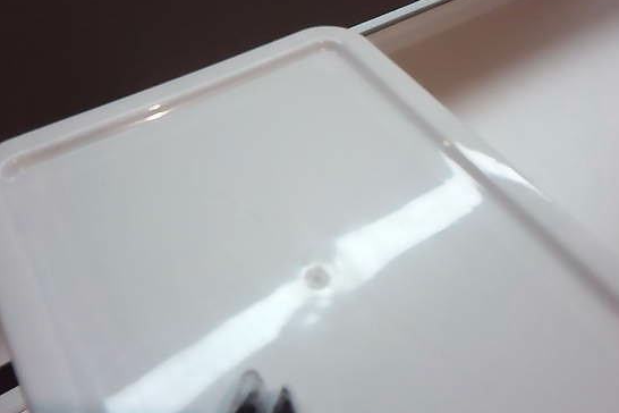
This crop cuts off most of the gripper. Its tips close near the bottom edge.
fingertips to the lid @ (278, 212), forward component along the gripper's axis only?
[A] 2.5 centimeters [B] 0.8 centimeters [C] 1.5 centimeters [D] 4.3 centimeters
[D]
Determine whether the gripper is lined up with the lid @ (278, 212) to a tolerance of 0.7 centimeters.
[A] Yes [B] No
[B]
